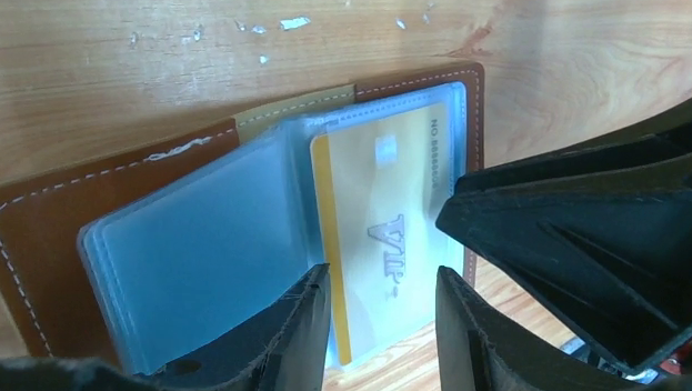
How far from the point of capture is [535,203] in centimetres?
14.2

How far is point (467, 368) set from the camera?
87mm

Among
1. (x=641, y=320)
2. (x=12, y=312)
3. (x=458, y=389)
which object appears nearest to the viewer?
(x=458, y=389)

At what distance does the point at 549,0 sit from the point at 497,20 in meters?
0.032

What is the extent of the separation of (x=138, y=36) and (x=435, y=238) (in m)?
0.116

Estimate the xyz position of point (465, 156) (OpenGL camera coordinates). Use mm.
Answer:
(45, 15, -179)

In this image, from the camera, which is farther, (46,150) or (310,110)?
(310,110)

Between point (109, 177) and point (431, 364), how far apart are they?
17.1 centimetres

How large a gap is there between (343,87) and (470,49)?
0.057 m

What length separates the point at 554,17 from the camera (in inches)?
7.76

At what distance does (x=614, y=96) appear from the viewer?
0.809ft

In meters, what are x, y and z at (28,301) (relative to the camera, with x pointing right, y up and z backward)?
(-0.076, -0.026, -0.119)

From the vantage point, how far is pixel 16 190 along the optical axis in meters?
0.111

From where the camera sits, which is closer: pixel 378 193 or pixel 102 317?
pixel 102 317

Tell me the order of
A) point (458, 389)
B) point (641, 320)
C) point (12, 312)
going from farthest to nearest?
point (641, 320) > point (12, 312) > point (458, 389)

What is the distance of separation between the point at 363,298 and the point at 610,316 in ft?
0.270

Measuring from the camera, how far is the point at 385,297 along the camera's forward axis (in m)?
0.174

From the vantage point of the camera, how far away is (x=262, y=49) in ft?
0.434

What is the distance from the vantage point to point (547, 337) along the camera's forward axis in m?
0.298

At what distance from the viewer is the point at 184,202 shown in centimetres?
13.0

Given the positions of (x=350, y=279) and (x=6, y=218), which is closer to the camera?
(x=6, y=218)

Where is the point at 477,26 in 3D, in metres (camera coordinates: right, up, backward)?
(0.048, 0.061, -0.174)

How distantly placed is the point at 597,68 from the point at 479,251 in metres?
0.131
